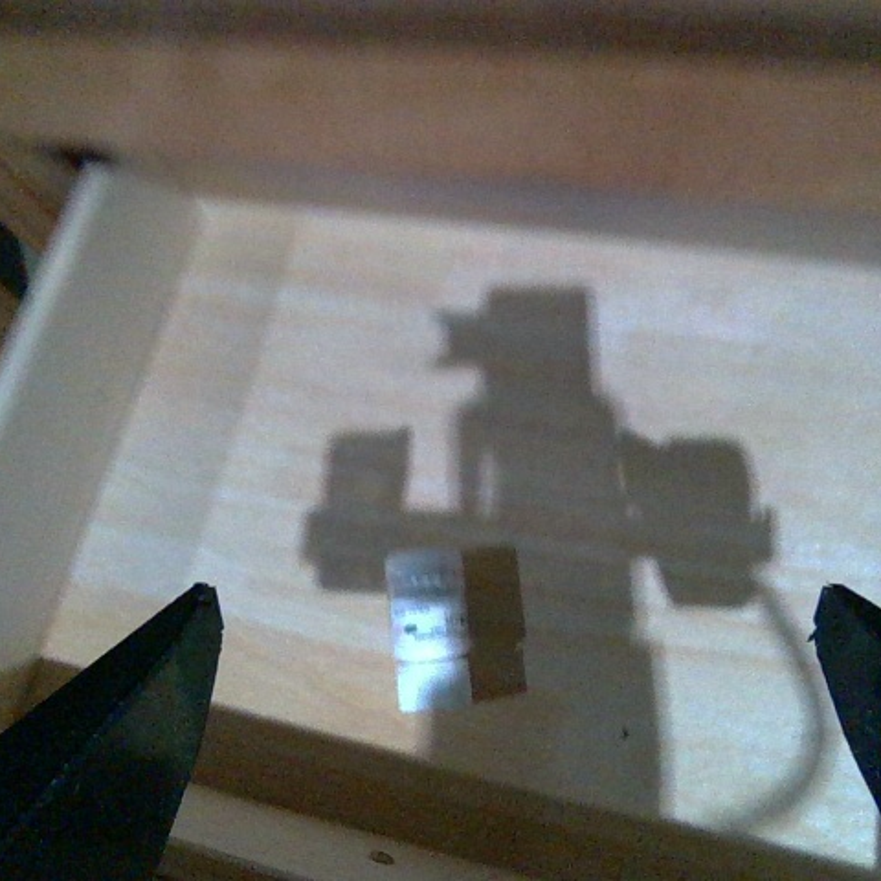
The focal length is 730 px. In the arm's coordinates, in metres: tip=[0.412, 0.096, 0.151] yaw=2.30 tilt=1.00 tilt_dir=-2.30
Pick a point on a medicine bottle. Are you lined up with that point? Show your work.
Medicine bottle: at (430, 626)
Going straight down, the gripper lands at: (554, 740)
Error right in the picture: about -0.045 m
Error up in the picture: about 0.039 m
Picture right, in the arm's axes = (cos(yaw), sin(yaw)) = (cos(2.30), sin(2.30)) = (-0.666, 0.746)
Picture up, in the arm's axes = (-sin(yaw), cos(yaw)) = (-0.746, -0.666)
Move = error right * picture right + error up * picture up = -0.045 * (-0.666, 0.746) + 0.039 * (-0.746, -0.666) = (0.001, -0.060) m
Goal = tip + move = (0.412, 0.096) + (0.001, -0.060) = (0.413, 0.036) m
Distance to move = sqrt(0.001^2 + (-0.060)^2) = 0.060 m
Lined up (within 0.02 m)? 0.060 >= 0.02, so no
